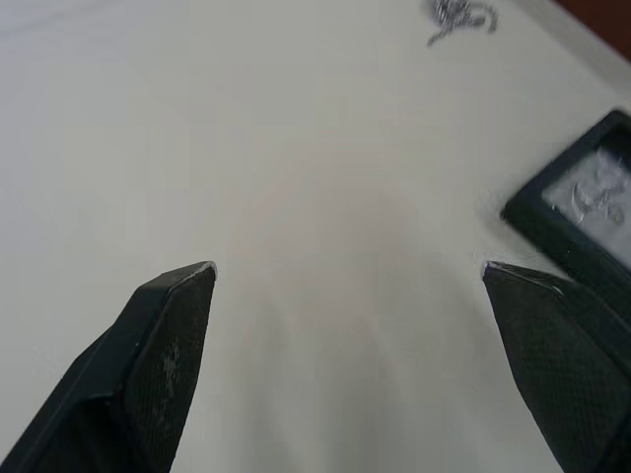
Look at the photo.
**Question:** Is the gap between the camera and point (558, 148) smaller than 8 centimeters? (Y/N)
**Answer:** N

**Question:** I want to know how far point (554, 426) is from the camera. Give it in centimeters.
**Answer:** 7.1 centimeters

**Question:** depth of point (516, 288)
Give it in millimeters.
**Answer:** 85 millimeters

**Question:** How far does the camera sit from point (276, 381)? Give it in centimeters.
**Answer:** 14.3 centimeters

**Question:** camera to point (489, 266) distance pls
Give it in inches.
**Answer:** 4.0 inches

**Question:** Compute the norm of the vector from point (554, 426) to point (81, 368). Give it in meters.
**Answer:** 0.082 meters

